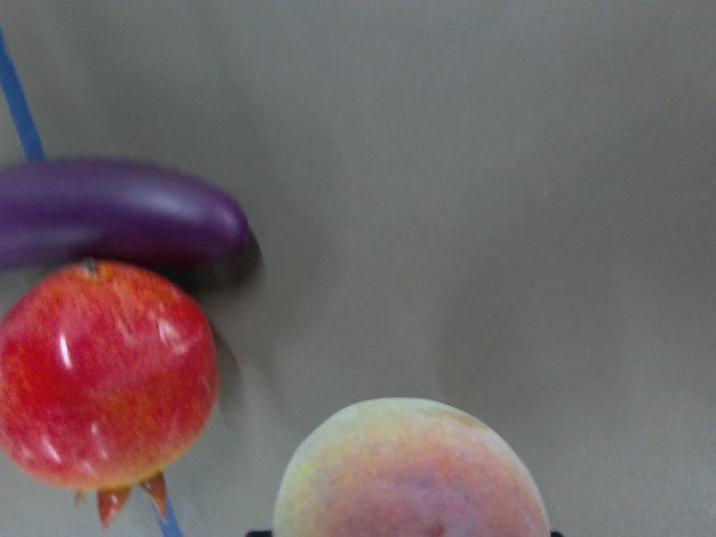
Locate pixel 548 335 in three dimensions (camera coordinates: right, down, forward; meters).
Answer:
(0.073, 0.026, 0.197)

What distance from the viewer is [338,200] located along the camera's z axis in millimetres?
204

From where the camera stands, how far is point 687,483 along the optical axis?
7.70 inches

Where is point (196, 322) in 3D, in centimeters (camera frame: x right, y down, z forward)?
(-6.1, 2.1, 19.6)

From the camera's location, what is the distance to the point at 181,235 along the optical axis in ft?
0.646

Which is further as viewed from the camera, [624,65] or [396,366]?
[396,366]

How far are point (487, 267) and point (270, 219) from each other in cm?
8.8

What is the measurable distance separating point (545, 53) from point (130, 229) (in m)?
0.164

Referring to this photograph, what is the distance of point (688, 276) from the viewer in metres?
0.185

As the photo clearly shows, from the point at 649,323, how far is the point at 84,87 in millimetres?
244

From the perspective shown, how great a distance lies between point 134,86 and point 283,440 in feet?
0.530

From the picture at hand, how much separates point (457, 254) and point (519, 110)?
0.057 m

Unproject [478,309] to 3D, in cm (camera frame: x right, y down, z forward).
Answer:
(4.7, 1.7, 20.0)

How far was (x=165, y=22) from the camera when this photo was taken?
20.6cm

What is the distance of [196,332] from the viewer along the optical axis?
7.62 inches

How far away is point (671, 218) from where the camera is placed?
18.3 cm

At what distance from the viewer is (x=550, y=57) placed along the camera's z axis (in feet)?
0.600

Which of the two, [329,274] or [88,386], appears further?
[329,274]

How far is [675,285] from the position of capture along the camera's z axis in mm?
187

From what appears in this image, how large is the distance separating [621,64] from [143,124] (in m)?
0.184

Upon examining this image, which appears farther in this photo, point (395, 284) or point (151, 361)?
point (395, 284)
